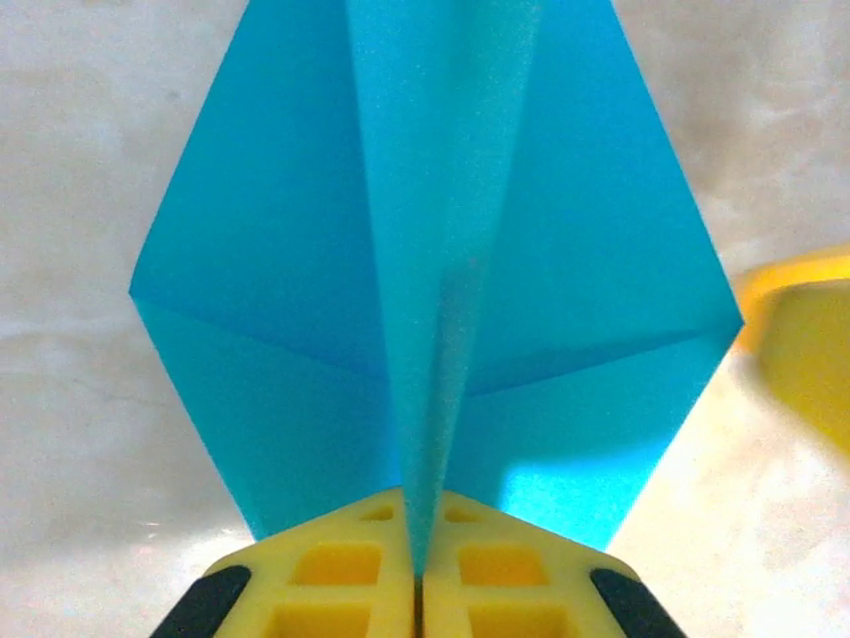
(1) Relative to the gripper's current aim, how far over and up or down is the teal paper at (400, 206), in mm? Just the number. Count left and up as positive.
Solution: +4, +51
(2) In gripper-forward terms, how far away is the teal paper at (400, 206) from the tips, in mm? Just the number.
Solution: 18
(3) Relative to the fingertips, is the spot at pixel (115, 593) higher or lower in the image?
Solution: lower
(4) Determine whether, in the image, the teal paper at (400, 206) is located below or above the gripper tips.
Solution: above
